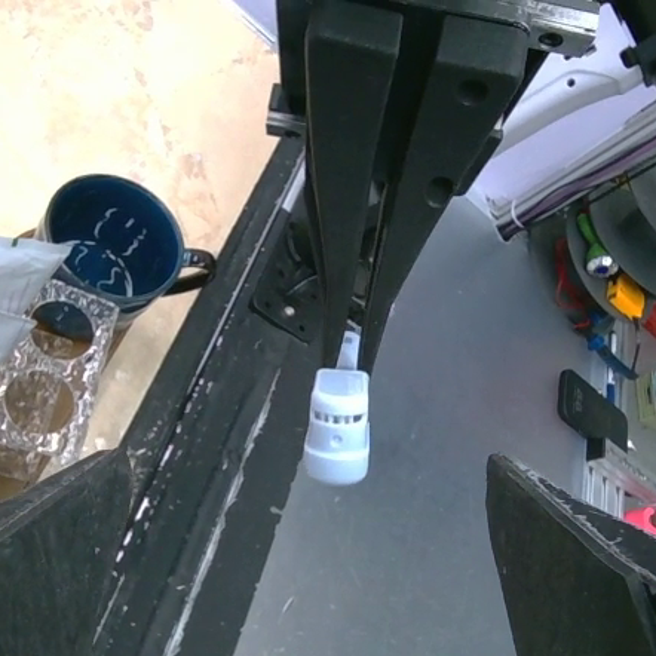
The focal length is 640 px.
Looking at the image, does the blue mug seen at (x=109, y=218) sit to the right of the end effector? No
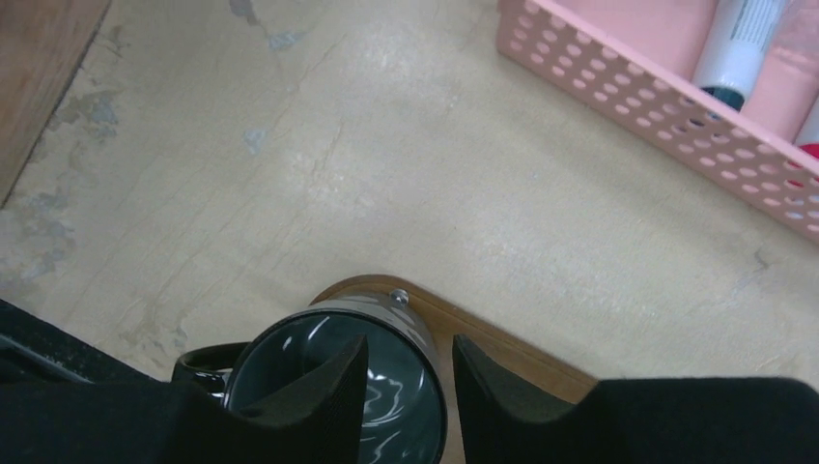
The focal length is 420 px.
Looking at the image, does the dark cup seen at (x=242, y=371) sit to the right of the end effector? No
